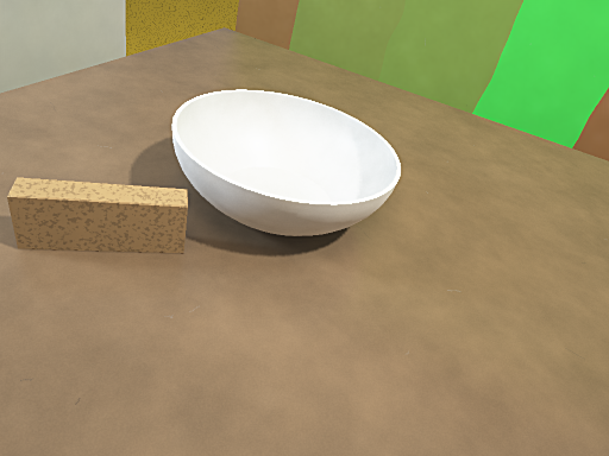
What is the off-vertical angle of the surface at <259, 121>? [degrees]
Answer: About 30°
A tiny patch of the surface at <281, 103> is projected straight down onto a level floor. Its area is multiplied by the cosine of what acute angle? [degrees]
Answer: About 82°
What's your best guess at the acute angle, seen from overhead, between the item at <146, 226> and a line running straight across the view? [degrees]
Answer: About 12°
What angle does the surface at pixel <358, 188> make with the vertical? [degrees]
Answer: About 43°
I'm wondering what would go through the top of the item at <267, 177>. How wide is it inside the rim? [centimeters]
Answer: About 17.9 centimetres
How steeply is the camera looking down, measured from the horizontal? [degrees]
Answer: About 36°
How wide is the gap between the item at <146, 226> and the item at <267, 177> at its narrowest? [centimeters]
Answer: About 0.9 centimetres
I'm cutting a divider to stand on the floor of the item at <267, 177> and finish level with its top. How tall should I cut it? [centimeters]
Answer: About 5.9 centimetres
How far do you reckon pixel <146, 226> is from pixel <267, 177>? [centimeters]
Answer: About 14.9 centimetres
